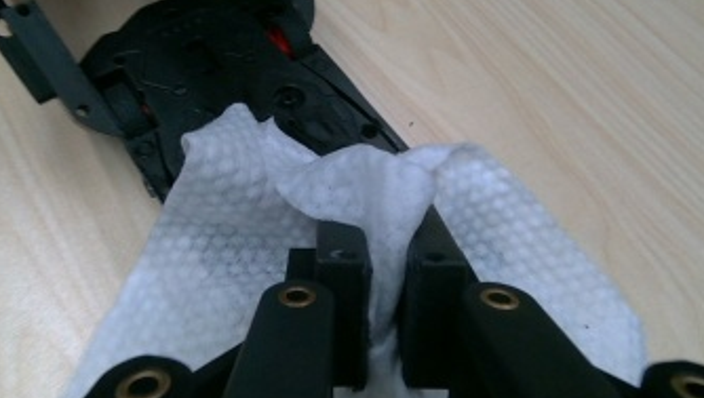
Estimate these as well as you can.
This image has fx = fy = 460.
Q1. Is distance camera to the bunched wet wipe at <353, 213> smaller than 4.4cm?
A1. no

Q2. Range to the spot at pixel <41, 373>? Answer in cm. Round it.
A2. 12cm

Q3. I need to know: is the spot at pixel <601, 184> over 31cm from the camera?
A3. no

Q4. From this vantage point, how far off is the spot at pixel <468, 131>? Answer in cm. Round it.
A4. 19cm

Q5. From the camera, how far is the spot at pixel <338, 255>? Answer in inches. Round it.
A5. 3in

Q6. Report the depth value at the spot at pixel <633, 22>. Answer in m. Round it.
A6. 0.24m

